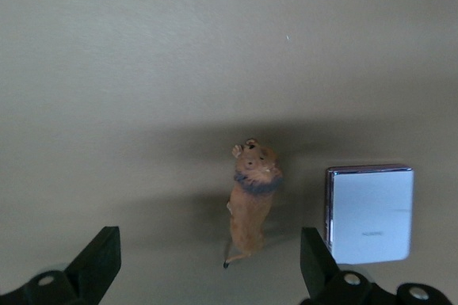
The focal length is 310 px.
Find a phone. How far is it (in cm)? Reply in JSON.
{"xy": [369, 197], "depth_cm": 27.2}
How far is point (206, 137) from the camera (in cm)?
26.6
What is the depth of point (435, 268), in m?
0.30
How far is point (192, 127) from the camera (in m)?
0.26
